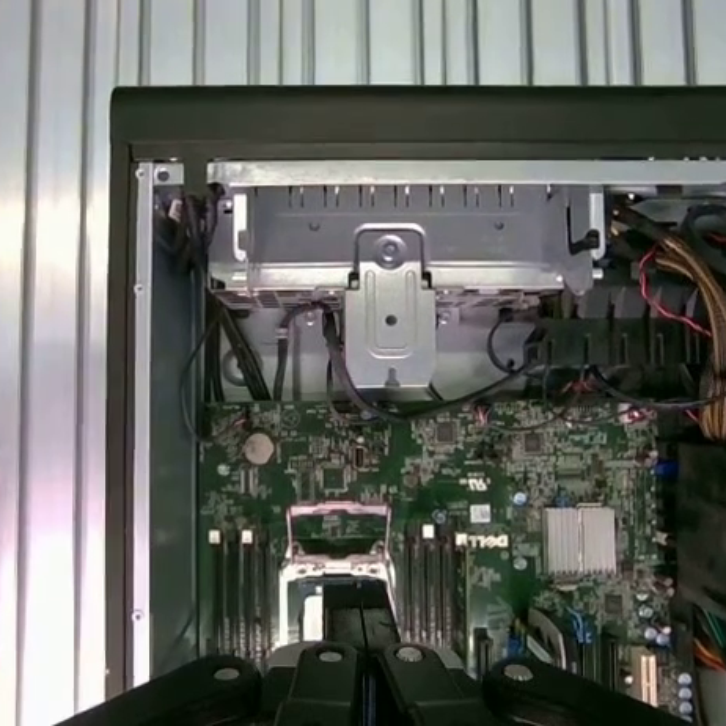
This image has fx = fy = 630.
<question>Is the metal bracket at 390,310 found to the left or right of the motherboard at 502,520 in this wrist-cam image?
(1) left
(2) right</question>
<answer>1</answer>
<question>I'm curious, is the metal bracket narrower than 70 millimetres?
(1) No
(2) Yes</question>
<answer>2</answer>
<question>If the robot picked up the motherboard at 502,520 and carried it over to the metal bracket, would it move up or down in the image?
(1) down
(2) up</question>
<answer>2</answer>
